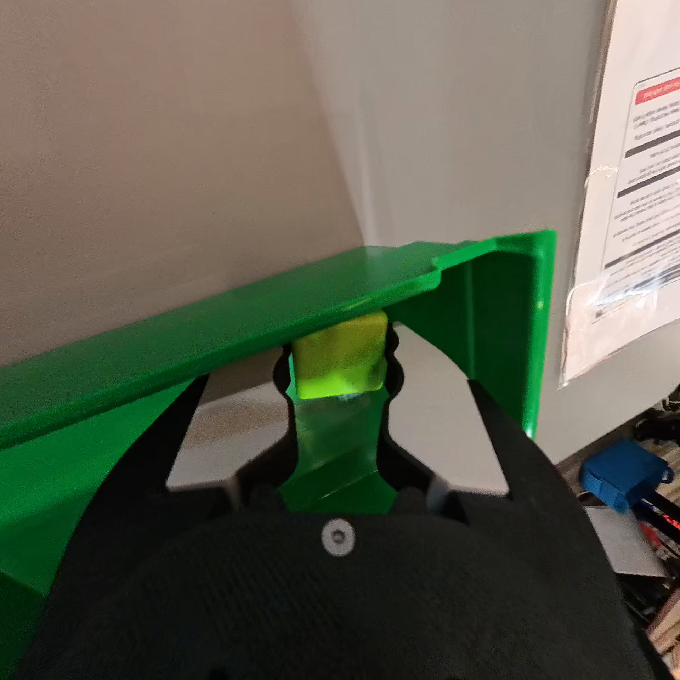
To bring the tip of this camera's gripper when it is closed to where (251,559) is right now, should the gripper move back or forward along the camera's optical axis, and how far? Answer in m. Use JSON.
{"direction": "back", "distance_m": 0.098}

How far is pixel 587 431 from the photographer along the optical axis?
35.7 cm

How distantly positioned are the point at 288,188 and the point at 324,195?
19mm

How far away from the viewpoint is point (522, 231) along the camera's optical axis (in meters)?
0.200

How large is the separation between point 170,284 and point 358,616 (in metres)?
0.147

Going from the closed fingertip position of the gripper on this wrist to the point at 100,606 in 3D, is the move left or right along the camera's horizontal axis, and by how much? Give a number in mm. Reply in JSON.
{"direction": "left", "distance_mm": 37}

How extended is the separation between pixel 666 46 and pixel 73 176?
336mm

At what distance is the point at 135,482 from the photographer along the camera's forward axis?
0.062m

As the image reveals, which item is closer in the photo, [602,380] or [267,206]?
[267,206]

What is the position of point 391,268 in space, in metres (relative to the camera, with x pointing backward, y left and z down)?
(-0.086, -0.016, -0.022)

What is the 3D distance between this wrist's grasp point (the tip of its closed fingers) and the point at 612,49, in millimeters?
226

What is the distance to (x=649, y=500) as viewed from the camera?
80.04 inches

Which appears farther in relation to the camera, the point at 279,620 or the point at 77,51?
the point at 77,51

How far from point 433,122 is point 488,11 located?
5.2cm

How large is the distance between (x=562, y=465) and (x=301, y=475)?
252.0 cm

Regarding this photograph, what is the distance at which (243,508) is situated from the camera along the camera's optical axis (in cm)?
6.8

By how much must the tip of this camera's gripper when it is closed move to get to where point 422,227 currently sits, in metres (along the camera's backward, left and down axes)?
(-0.028, -0.051, -0.061)

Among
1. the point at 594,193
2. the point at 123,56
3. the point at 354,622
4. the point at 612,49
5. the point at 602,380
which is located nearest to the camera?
the point at 354,622

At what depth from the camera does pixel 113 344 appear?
0.099 m

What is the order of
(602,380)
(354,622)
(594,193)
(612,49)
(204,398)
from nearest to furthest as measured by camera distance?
1. (354,622)
2. (204,398)
3. (612,49)
4. (594,193)
5. (602,380)

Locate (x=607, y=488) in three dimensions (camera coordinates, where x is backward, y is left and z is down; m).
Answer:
(-1.956, -1.832, 1.021)

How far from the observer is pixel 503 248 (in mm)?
81

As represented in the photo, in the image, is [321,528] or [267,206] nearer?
[321,528]

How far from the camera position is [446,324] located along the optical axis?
0.126m

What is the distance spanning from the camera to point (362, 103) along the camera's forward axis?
138 mm

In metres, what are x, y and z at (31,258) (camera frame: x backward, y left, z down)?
(-0.119, 0.129, -0.034)

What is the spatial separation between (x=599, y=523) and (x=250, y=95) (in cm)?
318.9
